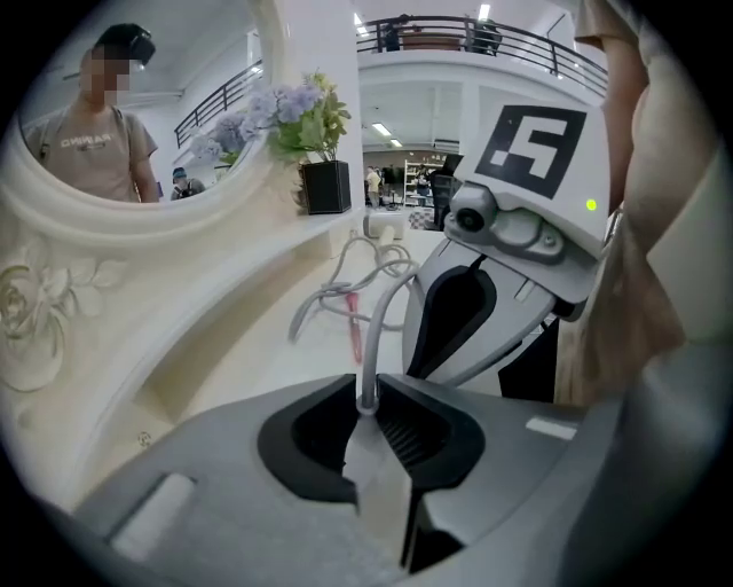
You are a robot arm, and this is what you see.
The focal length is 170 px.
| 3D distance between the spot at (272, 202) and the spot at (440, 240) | 46.9 cm. |
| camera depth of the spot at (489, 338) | 8.2 cm. |
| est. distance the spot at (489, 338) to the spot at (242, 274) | 23.0 cm. |
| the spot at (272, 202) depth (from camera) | 31.1 cm. |
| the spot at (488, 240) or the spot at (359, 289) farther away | The spot at (359, 289). |
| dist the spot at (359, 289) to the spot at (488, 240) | 20.5 cm. |
